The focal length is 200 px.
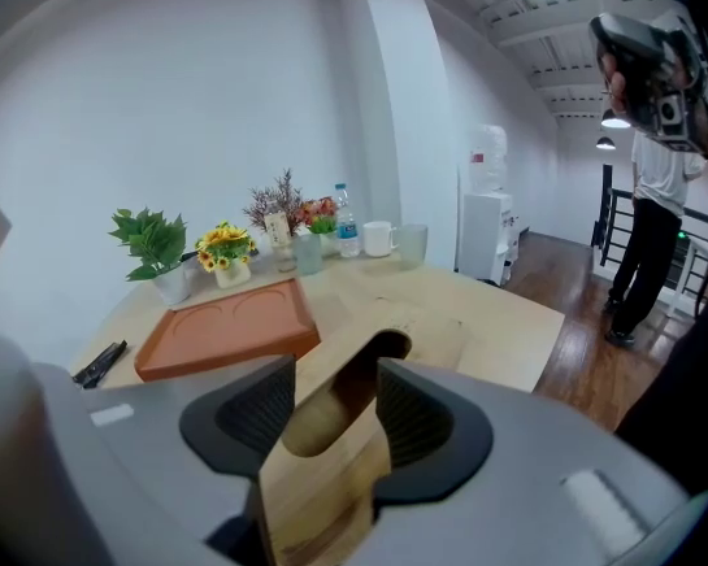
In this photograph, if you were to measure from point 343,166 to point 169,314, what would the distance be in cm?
107.4

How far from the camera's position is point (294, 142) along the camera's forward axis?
32.22 inches

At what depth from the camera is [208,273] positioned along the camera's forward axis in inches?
24.02

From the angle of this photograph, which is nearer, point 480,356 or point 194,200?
point 480,356

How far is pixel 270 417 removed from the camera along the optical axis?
0.083 metres

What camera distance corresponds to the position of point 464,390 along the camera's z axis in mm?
73

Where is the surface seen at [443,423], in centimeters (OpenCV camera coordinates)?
(3.5, 5.3, 6.4)

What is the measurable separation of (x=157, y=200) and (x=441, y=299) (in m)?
1.154

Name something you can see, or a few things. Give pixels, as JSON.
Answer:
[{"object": "box", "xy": [331, 508]}]

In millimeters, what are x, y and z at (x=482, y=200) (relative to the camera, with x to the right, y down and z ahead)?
(913, -553, 1191)

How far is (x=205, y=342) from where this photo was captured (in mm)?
207

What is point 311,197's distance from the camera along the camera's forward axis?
979 millimetres

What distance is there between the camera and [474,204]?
1.254m

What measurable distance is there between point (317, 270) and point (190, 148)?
2.786 ft

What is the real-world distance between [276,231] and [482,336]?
52.3 cm

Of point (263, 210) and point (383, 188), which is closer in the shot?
point (263, 210)

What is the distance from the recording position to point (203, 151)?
2.035 ft
